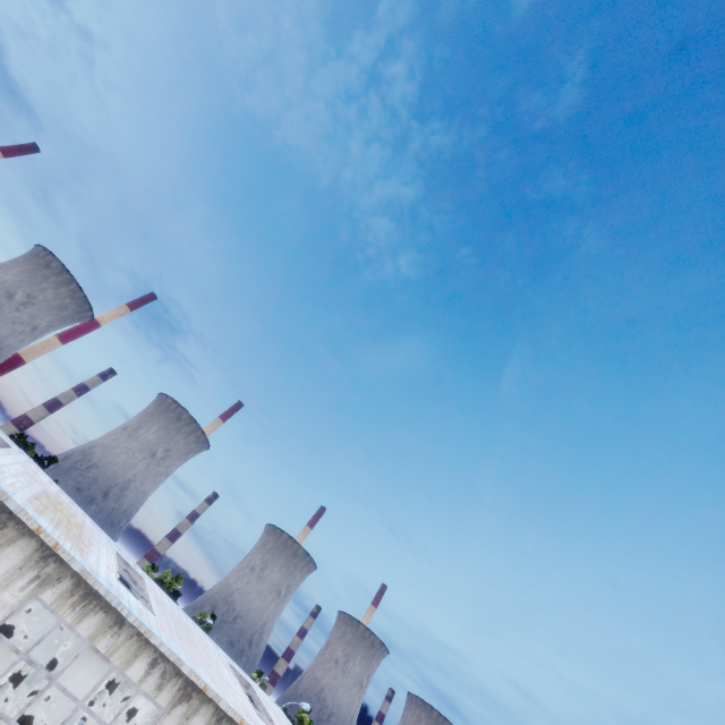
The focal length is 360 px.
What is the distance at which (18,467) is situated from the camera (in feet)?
44.9

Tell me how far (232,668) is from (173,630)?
652 centimetres

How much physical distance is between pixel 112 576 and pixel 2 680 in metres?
16.4

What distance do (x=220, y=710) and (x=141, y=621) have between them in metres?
4.48

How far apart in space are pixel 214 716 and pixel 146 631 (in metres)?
4.06

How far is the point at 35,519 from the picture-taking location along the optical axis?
34.5ft

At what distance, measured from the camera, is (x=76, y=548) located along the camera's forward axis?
458 inches

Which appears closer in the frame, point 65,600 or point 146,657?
point 65,600

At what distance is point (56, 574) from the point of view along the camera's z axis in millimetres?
10680

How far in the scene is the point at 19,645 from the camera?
20.6 meters

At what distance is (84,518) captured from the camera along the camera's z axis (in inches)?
650

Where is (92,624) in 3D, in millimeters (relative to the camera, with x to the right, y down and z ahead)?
(-8134, 7896, 10914)

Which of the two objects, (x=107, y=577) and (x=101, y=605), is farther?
(x=107, y=577)

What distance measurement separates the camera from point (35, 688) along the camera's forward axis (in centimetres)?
2047

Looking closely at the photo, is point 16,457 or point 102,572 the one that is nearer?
point 102,572

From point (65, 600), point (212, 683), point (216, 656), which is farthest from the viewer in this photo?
point (216, 656)

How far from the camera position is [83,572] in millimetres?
10766

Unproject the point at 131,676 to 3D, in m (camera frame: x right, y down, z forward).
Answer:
(-7.12, 9.71, 11.20)

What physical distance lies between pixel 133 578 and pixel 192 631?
3677 millimetres

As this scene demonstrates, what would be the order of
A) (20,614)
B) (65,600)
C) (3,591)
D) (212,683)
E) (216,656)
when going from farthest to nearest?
(20,614)
(216,656)
(212,683)
(65,600)
(3,591)

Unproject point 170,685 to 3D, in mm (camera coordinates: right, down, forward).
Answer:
(-6211, 10462, 11727)

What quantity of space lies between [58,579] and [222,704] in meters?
6.78

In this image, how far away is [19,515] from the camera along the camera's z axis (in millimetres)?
10211
